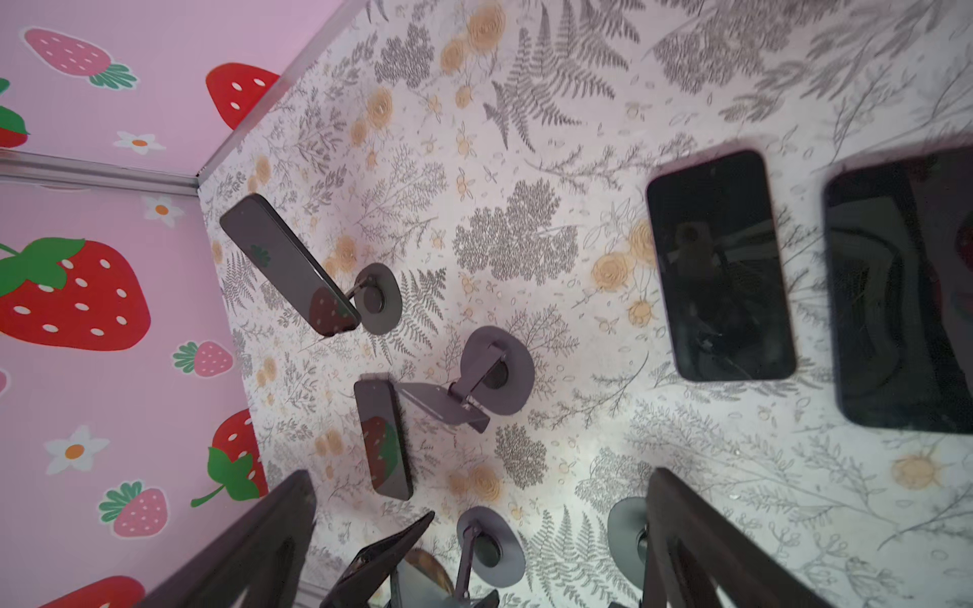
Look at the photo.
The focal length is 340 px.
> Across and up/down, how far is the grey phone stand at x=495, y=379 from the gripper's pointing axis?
1.3 cm right and 13.5 cm down
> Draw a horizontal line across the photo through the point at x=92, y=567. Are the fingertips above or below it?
above
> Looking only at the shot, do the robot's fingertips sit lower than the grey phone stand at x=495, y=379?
yes
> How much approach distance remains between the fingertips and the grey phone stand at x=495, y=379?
21.3 cm
